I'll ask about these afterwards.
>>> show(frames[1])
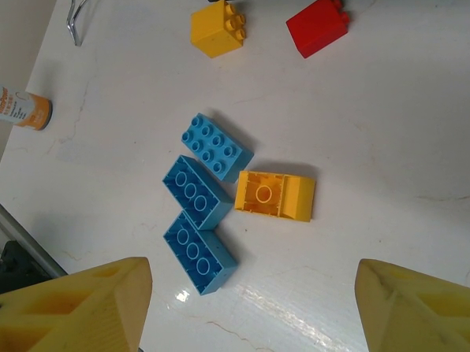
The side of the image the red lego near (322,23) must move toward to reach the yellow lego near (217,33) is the left.
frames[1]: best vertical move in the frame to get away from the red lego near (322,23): down
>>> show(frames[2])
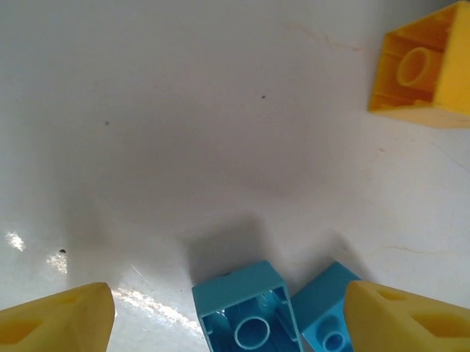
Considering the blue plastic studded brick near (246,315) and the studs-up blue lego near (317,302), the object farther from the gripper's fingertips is the studs-up blue lego.
